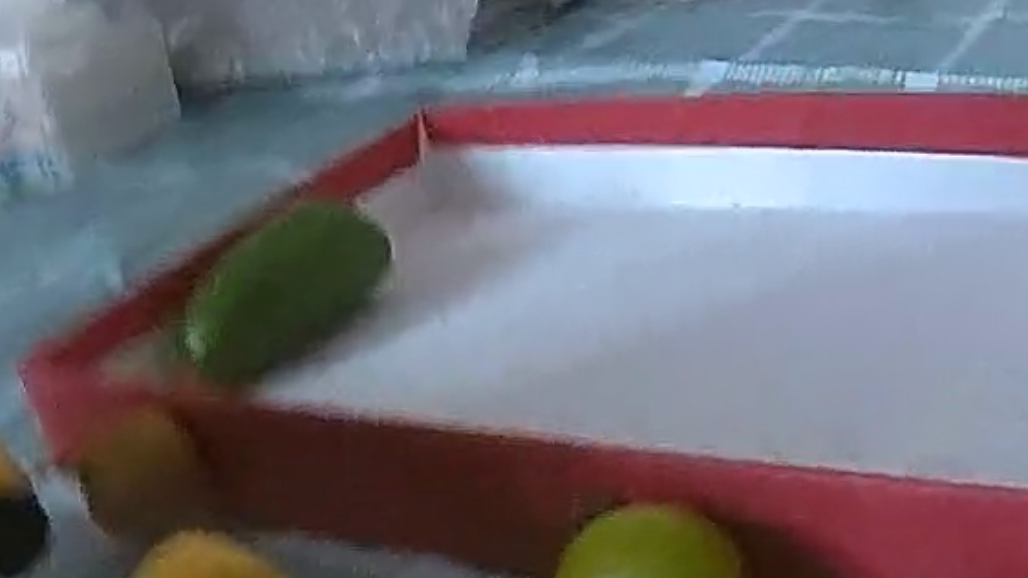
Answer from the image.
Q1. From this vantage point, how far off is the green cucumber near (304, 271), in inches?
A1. About 14.4 in.

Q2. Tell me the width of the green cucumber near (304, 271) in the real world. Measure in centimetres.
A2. About 3.6 cm.

